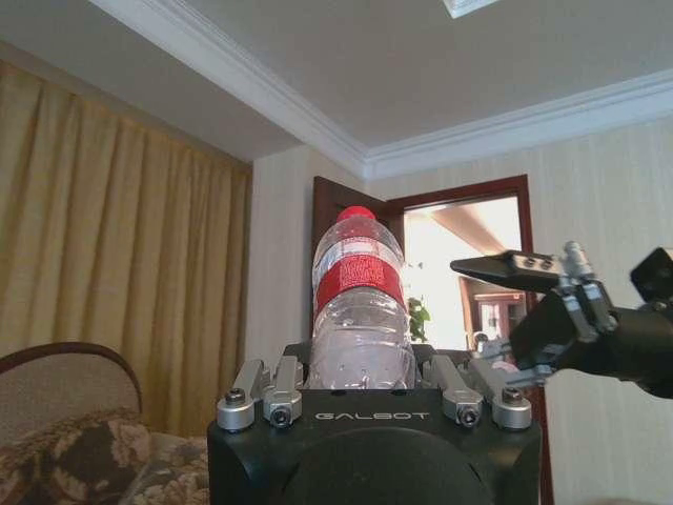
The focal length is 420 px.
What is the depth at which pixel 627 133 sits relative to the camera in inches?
86.70

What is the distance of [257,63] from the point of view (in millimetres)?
2119

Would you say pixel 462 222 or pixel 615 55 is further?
pixel 462 222

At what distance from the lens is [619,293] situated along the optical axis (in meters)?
2.097

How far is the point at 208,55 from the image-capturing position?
1903 millimetres

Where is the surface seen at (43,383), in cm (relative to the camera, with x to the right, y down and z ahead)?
(-102.2, 43.6, 142.0)

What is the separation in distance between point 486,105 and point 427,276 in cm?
112.9

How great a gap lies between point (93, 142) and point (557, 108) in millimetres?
2641

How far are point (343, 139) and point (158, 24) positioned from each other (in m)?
1.376

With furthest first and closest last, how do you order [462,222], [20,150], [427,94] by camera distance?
1. [462,222]
2. [427,94]
3. [20,150]

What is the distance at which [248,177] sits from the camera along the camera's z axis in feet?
10.571

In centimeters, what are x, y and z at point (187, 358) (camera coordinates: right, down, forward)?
(-96.5, 64.4, 263.9)

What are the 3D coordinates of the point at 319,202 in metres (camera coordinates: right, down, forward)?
(-0.109, -0.308, 2.323)

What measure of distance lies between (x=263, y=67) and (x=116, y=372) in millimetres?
1620

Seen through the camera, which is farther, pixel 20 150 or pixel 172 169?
pixel 172 169

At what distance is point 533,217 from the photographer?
94.62 inches

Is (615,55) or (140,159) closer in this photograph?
(615,55)

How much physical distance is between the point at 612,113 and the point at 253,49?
1948 millimetres

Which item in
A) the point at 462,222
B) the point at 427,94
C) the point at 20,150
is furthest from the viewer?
the point at 462,222

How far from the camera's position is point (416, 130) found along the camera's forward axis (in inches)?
109.65

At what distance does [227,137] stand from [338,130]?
2.420ft

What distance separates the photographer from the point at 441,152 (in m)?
2.799

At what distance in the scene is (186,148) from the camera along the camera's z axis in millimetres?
2782
